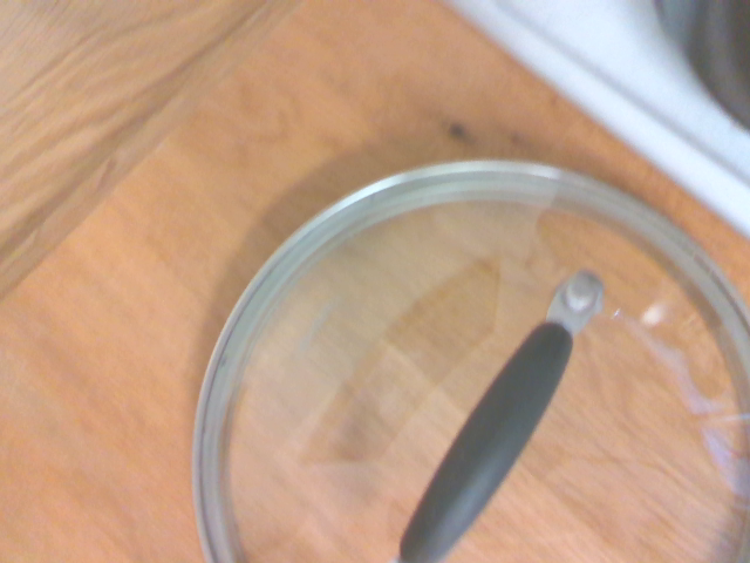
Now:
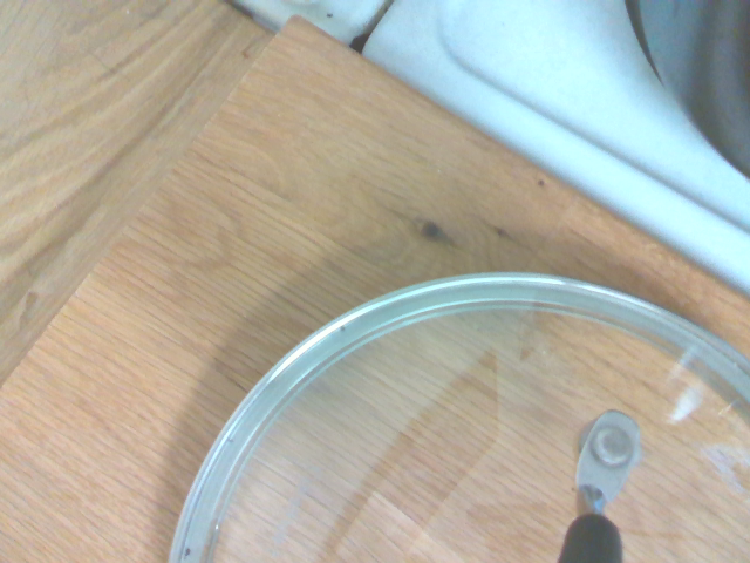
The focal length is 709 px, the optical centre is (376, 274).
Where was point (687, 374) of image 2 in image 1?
[653, 268]
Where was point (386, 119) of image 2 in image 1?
[430, 35]
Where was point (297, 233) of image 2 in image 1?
[343, 122]
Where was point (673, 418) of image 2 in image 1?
[639, 302]
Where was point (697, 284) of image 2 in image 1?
[675, 196]
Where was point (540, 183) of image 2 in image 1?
[553, 102]
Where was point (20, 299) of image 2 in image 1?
[103, 161]
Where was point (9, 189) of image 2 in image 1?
[104, 70]
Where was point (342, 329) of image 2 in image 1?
[372, 197]
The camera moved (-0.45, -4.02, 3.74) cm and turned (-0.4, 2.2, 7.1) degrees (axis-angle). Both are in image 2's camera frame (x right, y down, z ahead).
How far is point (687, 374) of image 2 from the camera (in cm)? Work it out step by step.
Match in image 1: (653, 268)
Lens distortion: small
Without the rotation = (653, 268) rotated by (0.4, -2.2, -7.1) degrees = (619, 231)
Shift in y = 231 − 374 = -143 px
Pixels from centre = 231 − 274 = -43 px
Depth = (focal length × move down − pixels from centre × move ahead) ÷ shift = (709 × (-4.02) − (-43) × 3.74) ÷ (-143) = (-2850.18 − (-160.82)) ÷ (-143) = -2689.36 ÷ (-143) = 18.8 cm
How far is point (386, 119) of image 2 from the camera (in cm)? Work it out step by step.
Match in image 1: (430, 35)
Lens distortion: small
Without the rotation = (430, 35) rotated by (0.4, -2.2, -7.1) degrees = (373, 27)
Shift in y = 27 − 119 = -92 px
Pixels from centre = 27 − 274 = -247 px
Depth = (focal length × move down − pixels from centre × move ahead) ÷ shift = (709 × (-4.02) − (-247) × 3.74) ÷ (-92) = (-2850.18 − (-923.78)) ÷ (-92) = -1926.4 ÷ (-92) = 20.9 cm
